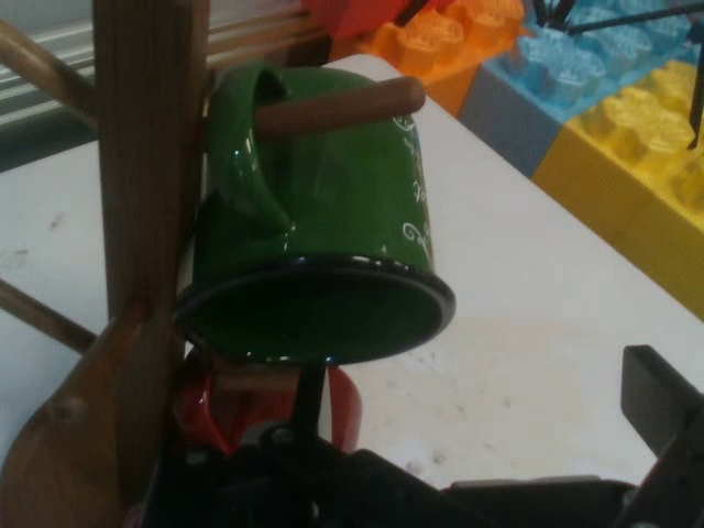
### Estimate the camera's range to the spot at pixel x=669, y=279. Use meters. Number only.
0.860

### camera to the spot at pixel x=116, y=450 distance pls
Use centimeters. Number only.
30.5

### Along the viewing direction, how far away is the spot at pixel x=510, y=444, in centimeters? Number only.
45.1

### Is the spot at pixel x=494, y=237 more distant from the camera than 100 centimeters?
Nope.

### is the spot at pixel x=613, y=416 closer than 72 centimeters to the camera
Yep.

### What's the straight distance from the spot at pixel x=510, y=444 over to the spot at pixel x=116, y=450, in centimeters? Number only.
26.2

